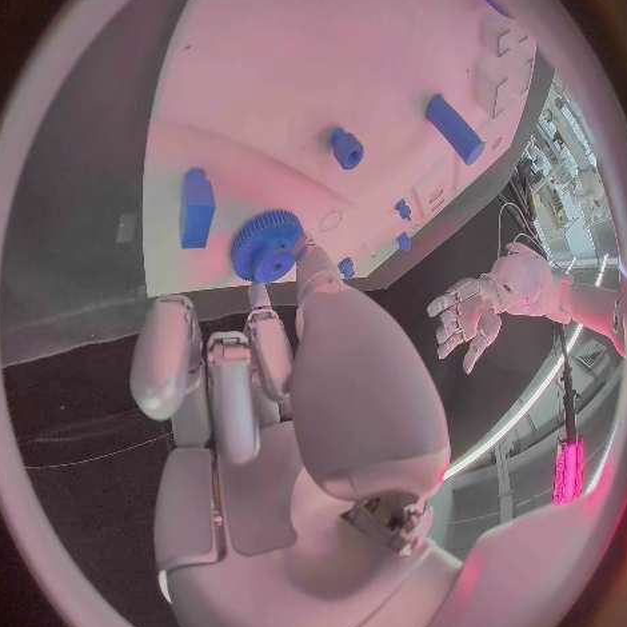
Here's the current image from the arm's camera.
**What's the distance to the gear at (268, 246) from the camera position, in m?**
Roughly 0.119 meters.

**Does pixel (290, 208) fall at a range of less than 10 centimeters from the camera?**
No.

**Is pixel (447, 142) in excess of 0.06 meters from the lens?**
Yes.

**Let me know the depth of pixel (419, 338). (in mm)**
Roughly 913 millimeters.

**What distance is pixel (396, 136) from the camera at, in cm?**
Roughly 9.2 centimeters.

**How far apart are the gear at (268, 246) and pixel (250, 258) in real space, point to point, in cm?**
Roughly 1.6 centimeters.

